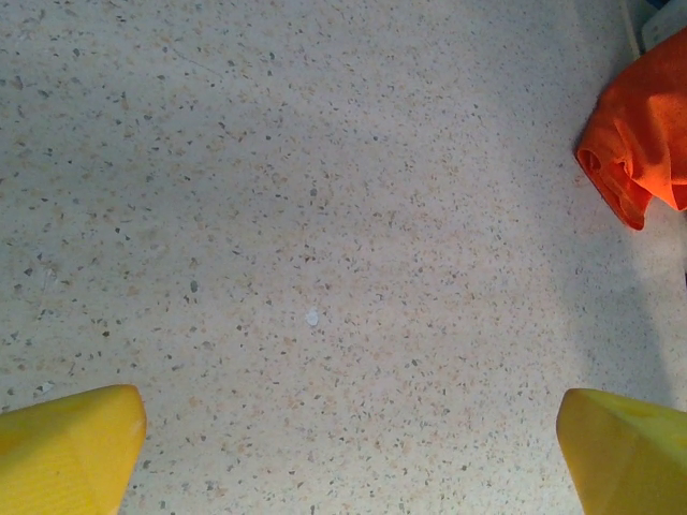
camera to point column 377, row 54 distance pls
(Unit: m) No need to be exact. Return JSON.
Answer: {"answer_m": 0.28}
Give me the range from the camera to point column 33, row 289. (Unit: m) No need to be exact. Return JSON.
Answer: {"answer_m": 0.17}
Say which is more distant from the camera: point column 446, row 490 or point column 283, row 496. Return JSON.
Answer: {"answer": "point column 446, row 490"}
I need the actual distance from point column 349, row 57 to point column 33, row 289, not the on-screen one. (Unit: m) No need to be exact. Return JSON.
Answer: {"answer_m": 0.22}
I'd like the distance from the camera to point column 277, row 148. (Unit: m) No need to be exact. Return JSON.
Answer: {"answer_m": 0.23}
